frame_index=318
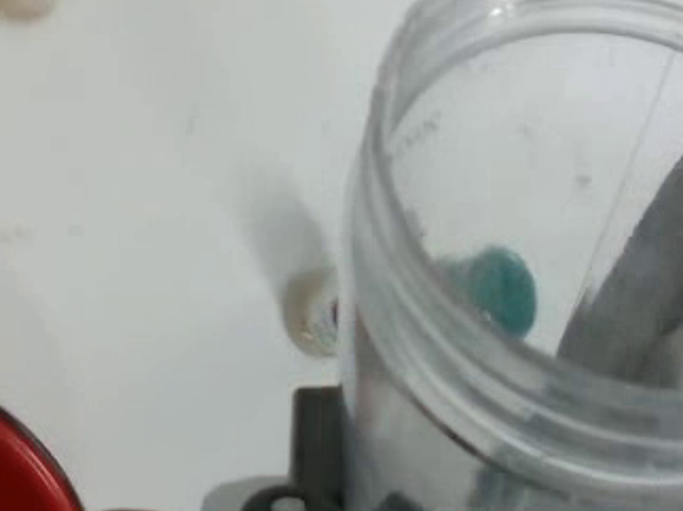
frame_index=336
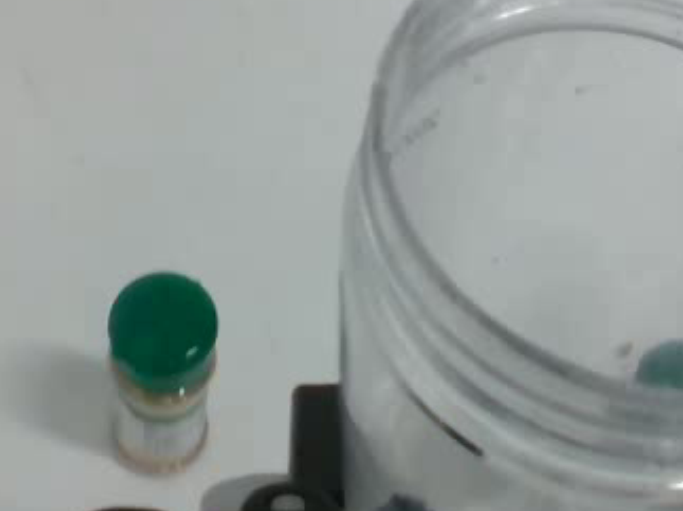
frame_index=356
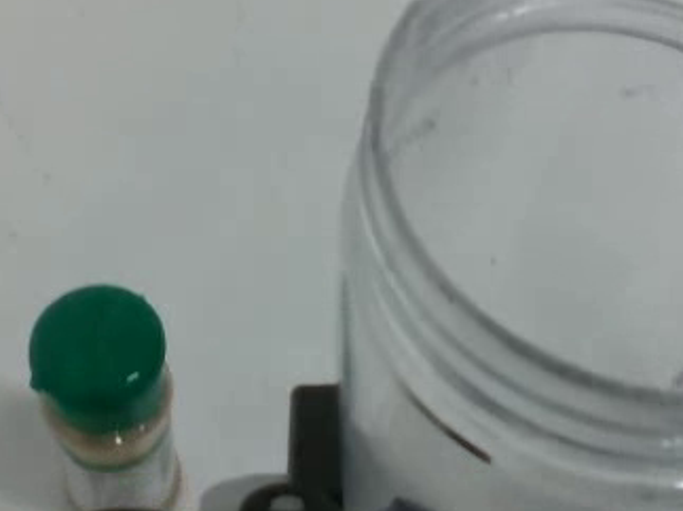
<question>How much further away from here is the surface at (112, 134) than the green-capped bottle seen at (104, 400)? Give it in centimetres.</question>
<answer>17.1 centimetres</answer>
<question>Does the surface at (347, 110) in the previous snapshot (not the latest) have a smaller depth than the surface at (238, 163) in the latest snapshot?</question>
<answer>no</answer>
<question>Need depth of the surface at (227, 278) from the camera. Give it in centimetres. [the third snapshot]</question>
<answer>47.4 centimetres</answer>
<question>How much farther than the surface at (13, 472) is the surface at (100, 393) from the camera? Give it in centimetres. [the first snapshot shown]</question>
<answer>8.6 centimetres</answer>
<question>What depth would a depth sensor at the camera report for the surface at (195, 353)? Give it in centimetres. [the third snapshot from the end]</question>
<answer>48.9 centimetres</answer>
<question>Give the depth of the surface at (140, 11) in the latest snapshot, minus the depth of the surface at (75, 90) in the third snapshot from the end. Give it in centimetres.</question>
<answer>7.5 centimetres</answer>
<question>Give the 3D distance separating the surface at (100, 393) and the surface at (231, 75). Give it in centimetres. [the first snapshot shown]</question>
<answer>14.5 centimetres</answer>
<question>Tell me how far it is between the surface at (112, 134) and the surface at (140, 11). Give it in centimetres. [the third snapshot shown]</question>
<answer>6.7 centimetres</answer>
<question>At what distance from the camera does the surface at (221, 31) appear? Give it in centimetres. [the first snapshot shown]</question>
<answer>52.1 centimetres</answer>
